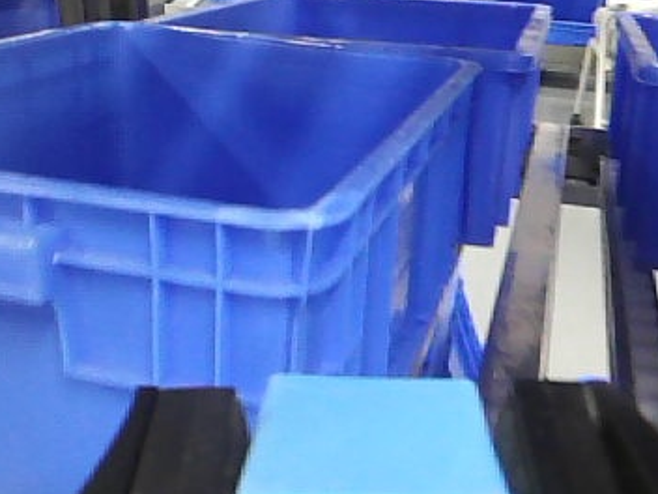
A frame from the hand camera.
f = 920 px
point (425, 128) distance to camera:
48.8 cm
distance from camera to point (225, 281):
34.7 cm
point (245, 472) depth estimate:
10.1 cm
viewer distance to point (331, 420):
11.0 cm
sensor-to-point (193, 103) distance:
79.8 cm
